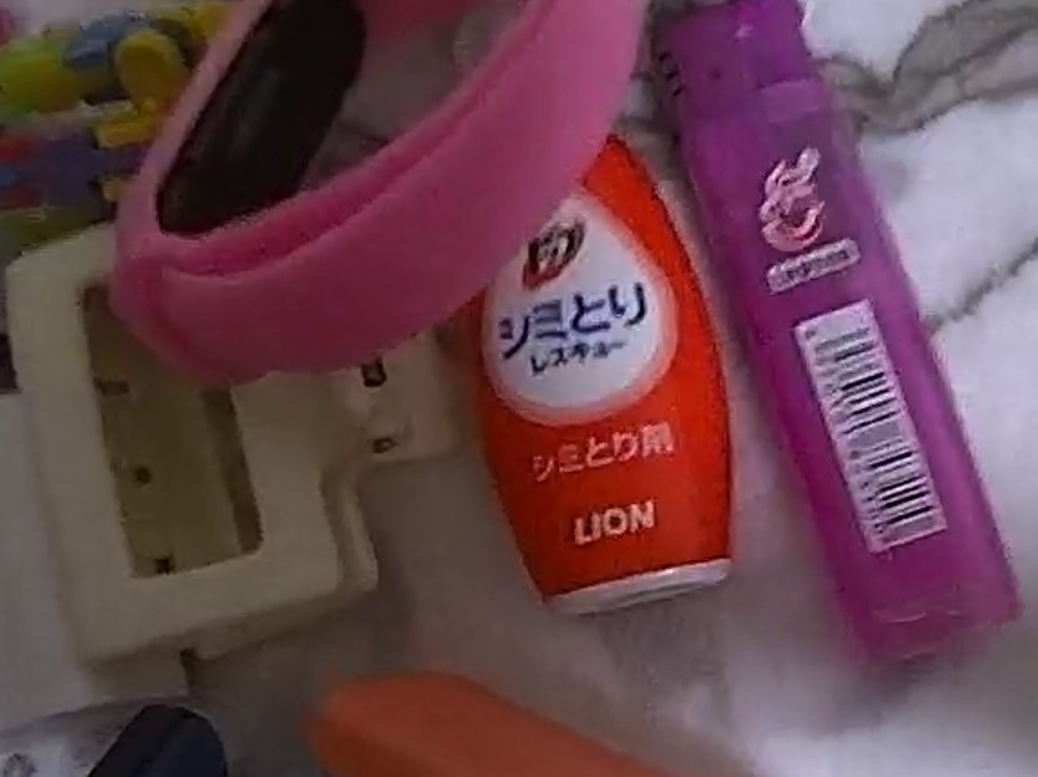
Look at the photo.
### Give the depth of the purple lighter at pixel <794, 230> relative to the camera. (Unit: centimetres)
Somewhere near 12.3 cm.

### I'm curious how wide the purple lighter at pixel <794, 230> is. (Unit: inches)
It's about 0.8 in across.

